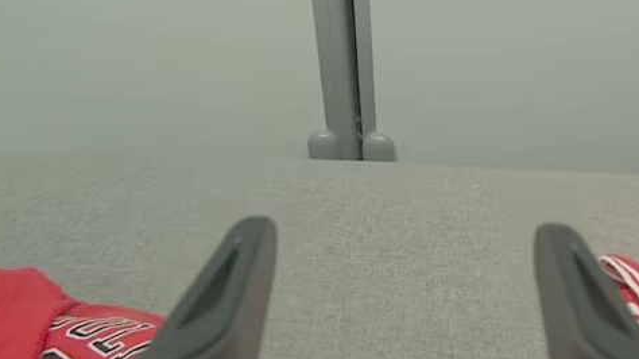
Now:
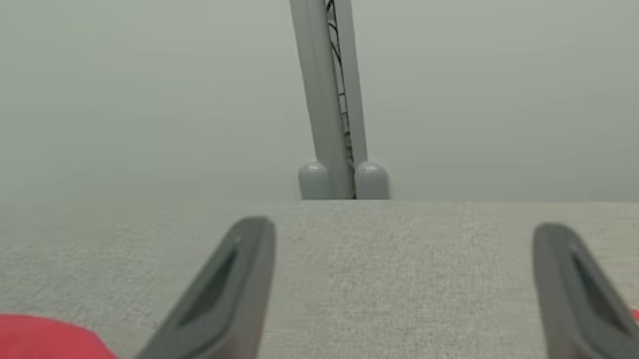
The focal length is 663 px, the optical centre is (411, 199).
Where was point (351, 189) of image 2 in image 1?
[358, 153]
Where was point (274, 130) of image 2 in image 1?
[286, 96]
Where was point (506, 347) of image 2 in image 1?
[510, 290]
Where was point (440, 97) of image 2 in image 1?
[449, 71]
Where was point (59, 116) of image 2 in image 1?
[77, 74]
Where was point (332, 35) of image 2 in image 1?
[348, 5]
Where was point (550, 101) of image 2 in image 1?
[556, 80]
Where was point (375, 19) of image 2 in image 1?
out of view
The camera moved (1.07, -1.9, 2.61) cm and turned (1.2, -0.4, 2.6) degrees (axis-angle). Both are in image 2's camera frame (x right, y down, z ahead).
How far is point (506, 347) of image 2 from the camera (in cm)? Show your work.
Match in image 1: (510, 290)
Lens distortion: small
Without the rotation = (510, 290) rotated by (-1.2, 0.4, -2.6) degrees = (519, 300)
Shift in y = 300 - 347 = -47 px
Pixels from centre = 300 - 199 = 101 px
Depth = (focal length × move down - pixels from centre × move ahead) / shift = (663 × (-1.9) - 101 × 2.61) / (-47) = (-1259.7 - 263.61) / (-47) = -1523.31 / (-47) = 32.4 cm
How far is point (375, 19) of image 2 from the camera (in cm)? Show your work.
Match in image 1: out of view, so can't triangulate
Depth by eye ≈ 69.0 cm
